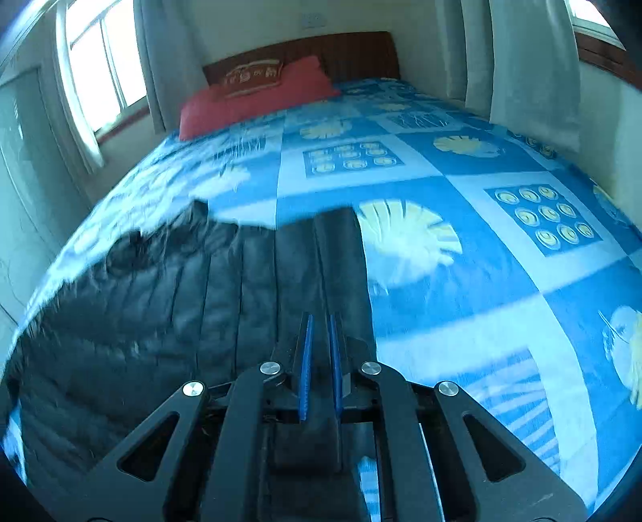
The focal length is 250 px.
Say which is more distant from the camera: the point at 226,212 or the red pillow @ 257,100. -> red pillow @ 257,100
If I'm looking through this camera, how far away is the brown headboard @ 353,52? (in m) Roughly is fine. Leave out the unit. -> 1.06
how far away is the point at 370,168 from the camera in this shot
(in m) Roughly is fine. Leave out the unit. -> 0.36
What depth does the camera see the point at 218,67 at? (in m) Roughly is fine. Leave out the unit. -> 1.07
